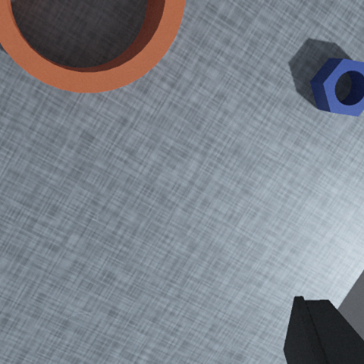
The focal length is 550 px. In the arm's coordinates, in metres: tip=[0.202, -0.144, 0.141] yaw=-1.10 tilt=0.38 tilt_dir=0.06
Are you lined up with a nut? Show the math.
Nut: at (356, 93)
Where the gripper would land: (56, 141)
Gap right in the picture: about 0.185 m
Gap up in the picture: about 0.024 m
Picture right, in the arm's axes = (cos(yaw), sin(yaw)) = (cos(-1.10), sin(-1.10)) = (0.454, -0.891)
Picture up, in the arm's axes = (-sin(yaw), cos(yaw)) = (0.891, 0.454)
Move = gap right * picture right + gap up * picture up = 0.185 * (0.454, -0.891) + 0.024 * (0.891, 0.454) = (0.105, -0.154) m
New position = tip + move = (0.202, -0.144) + (0.105, -0.154) = (0.307, -0.298) m
Length of the move = sqrt(0.105^2 + (-0.154)^2) = 0.186 m
Lined up (within 0.02 m)? 0.186 >= 0.02, so no
